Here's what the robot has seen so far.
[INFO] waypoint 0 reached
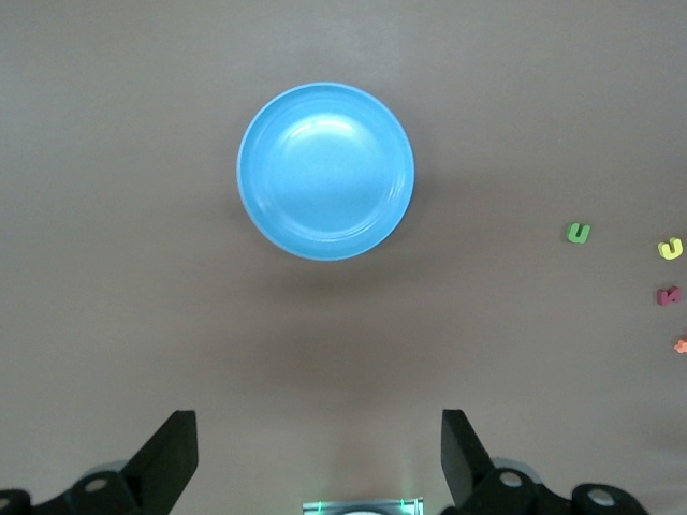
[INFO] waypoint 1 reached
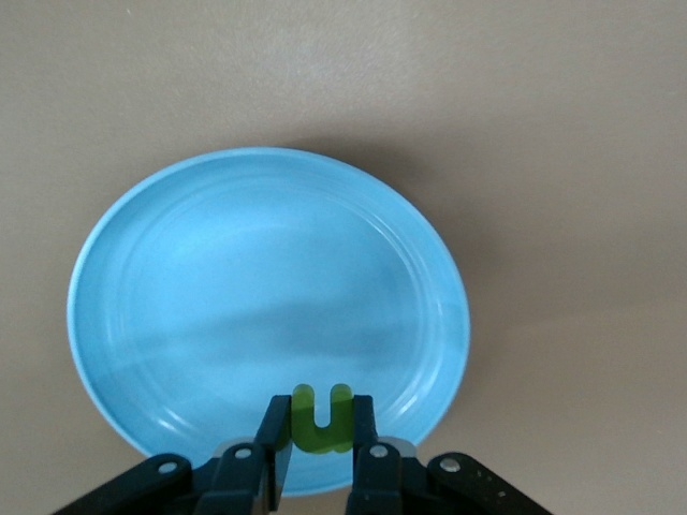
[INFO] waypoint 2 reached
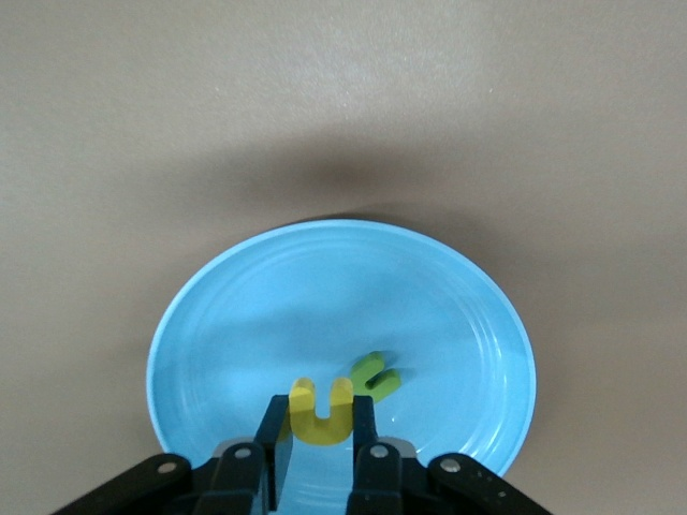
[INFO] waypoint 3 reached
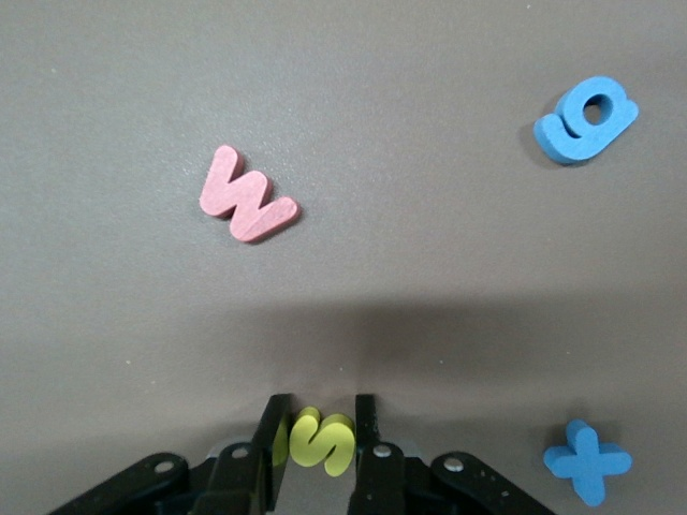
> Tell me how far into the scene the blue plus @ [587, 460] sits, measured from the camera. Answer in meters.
approx. 0.150 m
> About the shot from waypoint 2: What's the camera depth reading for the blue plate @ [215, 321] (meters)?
approx. 0.210 m
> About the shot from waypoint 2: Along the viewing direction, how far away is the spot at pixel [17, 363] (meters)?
approx. 0.226 m
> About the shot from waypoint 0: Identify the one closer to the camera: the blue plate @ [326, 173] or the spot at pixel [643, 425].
the blue plate @ [326, 173]
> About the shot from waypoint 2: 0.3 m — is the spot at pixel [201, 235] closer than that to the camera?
yes
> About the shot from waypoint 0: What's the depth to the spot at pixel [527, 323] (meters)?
approx. 0.550 m
